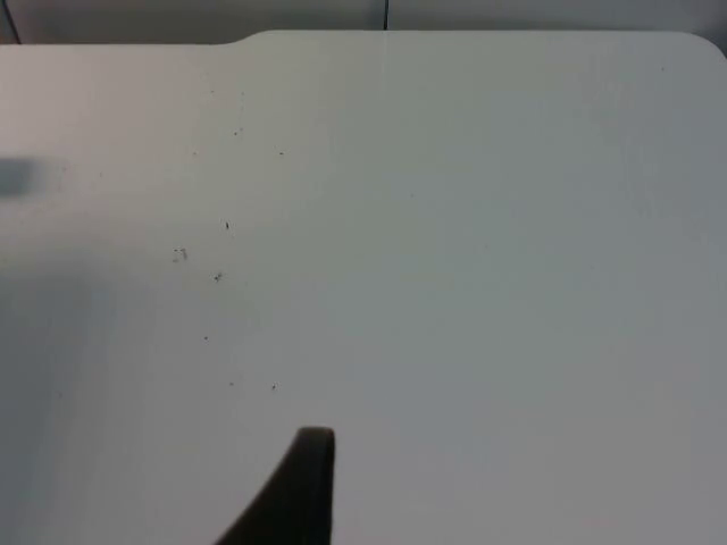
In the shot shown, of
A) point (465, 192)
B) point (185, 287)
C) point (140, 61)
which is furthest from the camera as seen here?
point (140, 61)

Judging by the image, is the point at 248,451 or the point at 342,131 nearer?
the point at 248,451

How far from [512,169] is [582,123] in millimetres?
98

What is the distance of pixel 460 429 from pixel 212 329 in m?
0.179

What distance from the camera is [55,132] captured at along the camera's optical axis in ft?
1.985

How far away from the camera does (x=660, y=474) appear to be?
41.4cm

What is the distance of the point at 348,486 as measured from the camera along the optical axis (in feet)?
1.323

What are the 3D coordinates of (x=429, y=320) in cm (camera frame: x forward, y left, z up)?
(48.3, -4.7, -2.0)

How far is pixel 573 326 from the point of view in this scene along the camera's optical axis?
484 millimetres

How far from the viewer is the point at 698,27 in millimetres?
767

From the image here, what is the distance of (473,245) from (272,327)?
16.9cm

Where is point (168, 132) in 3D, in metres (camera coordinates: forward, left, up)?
(0.610, 0.169, 0.140)

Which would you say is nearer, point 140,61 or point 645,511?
point 645,511

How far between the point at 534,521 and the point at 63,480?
0.269 metres

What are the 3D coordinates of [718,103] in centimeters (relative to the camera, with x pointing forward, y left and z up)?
(66.2, -33.8, 17.9)

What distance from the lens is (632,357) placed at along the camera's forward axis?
18.46 inches

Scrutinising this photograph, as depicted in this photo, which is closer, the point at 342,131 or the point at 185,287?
the point at 185,287

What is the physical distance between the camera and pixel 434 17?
0.767 metres

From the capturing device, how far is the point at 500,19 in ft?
2.520

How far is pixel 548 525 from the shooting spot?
392mm

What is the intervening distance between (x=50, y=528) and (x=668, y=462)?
35.7cm

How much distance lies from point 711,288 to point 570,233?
0.351ft

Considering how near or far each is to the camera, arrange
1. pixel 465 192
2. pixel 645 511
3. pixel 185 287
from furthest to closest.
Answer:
pixel 465 192
pixel 185 287
pixel 645 511
